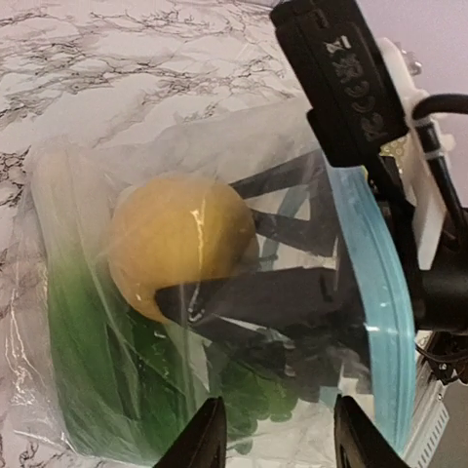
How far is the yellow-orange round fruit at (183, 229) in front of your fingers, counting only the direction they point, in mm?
60 mm

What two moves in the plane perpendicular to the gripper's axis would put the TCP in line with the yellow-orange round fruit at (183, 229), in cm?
Left: 4.0 cm / up: 3.6 cm

